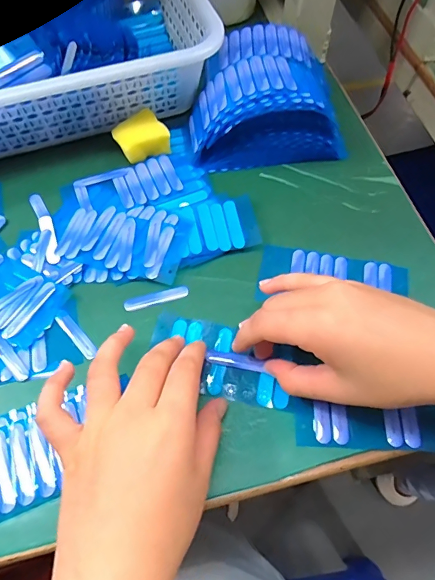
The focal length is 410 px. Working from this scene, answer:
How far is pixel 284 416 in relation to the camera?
11.03 inches

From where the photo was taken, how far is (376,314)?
22.5 cm

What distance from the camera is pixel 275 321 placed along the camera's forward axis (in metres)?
0.243

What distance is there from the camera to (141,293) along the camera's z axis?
326mm

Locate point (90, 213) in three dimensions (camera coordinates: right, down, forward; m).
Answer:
(-0.112, -0.067, 0.360)

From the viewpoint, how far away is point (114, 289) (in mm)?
328

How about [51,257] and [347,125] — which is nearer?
[51,257]

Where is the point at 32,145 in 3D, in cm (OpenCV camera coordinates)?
(-17.8, -13.9, 39.1)

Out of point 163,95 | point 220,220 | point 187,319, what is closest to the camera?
point 187,319

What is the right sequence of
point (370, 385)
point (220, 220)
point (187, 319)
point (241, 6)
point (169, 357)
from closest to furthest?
point (370, 385)
point (169, 357)
point (187, 319)
point (220, 220)
point (241, 6)

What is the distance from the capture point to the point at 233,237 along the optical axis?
348 millimetres

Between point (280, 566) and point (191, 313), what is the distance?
0.777m

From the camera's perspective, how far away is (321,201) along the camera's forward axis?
1.234 ft

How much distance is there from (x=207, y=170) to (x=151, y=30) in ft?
0.702

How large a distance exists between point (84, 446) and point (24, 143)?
298 mm

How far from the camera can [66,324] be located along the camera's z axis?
0.317 metres

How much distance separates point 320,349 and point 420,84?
42.6 cm

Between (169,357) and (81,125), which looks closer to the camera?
(169,357)

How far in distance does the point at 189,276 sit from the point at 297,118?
17.1cm

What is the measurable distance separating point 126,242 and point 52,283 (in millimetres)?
67

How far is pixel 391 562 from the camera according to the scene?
100.9 centimetres

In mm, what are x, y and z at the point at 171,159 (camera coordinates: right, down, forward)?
(-45, -126, 396)

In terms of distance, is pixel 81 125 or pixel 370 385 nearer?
pixel 370 385
